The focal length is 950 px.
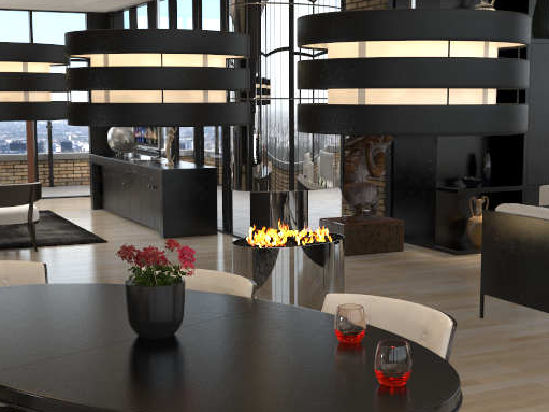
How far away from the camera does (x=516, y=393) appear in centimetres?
479

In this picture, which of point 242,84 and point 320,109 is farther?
point 242,84

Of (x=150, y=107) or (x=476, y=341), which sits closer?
(x=150, y=107)

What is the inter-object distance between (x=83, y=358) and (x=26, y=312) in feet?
2.17

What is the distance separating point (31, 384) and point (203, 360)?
18.5 inches

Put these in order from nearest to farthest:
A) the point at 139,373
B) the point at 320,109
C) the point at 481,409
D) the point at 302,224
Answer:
the point at 320,109
the point at 139,373
the point at 481,409
the point at 302,224

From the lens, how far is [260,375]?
8.18ft

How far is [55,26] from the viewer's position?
14.0 metres

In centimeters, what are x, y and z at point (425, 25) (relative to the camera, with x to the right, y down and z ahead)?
(31, -37, 194)

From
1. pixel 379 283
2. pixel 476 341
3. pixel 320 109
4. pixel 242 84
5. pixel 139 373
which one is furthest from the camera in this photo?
pixel 379 283

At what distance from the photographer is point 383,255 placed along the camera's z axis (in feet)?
29.6

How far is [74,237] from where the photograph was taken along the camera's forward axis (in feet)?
33.4

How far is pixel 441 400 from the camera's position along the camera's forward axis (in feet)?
7.47

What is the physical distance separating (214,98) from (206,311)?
2.80ft

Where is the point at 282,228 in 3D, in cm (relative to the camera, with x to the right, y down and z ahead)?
(5, 15, 617)

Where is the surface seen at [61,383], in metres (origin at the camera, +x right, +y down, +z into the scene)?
(-0.55, 0.46, 2.44)

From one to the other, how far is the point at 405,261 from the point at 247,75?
20.0ft

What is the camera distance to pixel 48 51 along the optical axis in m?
3.28

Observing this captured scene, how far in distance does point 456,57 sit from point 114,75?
3.33 feet

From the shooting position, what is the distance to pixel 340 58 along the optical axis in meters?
2.02

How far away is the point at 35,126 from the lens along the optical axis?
14.0 m

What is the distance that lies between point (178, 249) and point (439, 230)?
21.8 feet

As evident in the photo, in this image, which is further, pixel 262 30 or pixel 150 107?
pixel 262 30
